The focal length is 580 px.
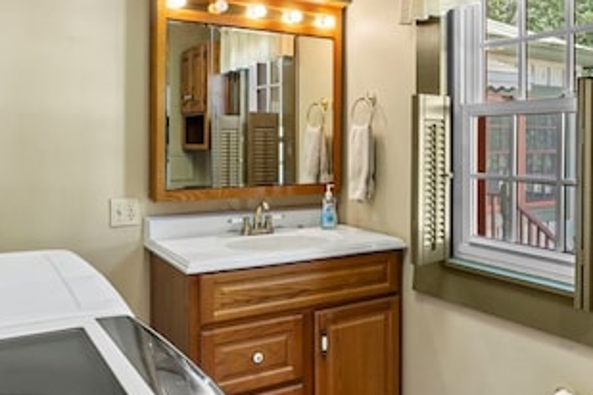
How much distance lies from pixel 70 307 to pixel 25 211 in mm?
1138

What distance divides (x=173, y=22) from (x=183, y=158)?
598mm

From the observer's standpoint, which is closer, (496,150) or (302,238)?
(496,150)

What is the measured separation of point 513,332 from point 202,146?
58.5 inches

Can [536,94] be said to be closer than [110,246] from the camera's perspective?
Yes

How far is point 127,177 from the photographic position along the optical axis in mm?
2492

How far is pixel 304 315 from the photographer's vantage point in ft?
7.74

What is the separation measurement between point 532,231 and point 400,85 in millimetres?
849

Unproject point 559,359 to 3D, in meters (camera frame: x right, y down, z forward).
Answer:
(0.86, 0.53, 1.91)

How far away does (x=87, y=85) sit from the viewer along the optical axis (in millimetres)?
2372

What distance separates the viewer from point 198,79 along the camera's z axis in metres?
2.57

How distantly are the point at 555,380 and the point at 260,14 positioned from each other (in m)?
1.94

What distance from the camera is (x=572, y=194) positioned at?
1918mm

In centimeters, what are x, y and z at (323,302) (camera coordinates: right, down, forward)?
(11, 41, 239)

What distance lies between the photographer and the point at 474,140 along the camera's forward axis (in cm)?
229

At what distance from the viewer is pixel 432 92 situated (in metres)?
2.32

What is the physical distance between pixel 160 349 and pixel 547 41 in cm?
165

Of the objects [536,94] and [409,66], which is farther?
[409,66]

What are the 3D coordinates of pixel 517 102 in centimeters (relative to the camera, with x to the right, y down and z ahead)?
(82, -36, 208)

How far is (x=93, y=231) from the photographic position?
2.44 m

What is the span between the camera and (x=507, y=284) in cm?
205
